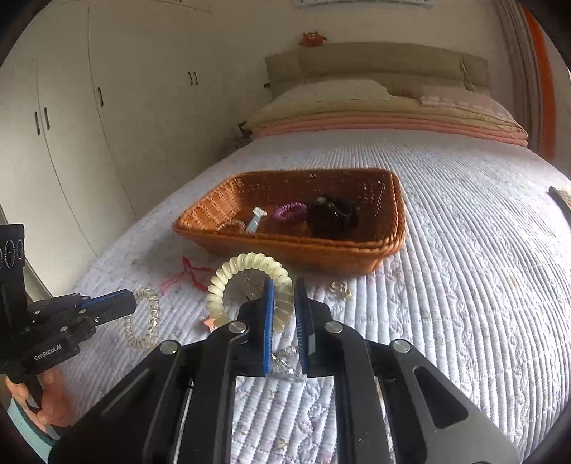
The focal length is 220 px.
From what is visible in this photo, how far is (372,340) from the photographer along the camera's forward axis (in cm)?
16.3

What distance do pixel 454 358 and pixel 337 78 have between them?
1729 mm

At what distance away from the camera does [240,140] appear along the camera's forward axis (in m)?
1.75

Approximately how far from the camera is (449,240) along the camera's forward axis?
236 mm

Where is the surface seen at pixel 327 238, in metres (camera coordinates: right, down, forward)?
(0.050, 0.008, 0.260)

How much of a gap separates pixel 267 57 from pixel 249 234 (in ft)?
5.93

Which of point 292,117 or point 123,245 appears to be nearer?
point 123,245

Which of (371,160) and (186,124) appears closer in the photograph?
(371,160)

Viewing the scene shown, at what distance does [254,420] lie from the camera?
0.12 metres

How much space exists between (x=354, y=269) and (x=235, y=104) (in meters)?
2.10

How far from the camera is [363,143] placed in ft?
2.27

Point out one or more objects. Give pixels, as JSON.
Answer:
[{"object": "black strap", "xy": [561, 203]}]

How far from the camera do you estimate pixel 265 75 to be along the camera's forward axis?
157.4 cm

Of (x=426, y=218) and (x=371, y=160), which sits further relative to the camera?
(x=371, y=160)

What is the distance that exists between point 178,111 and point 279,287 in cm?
164.4

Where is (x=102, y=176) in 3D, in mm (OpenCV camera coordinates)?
(-960, -292, 840)

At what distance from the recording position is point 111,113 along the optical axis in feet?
2.64

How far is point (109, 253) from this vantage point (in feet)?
1.25
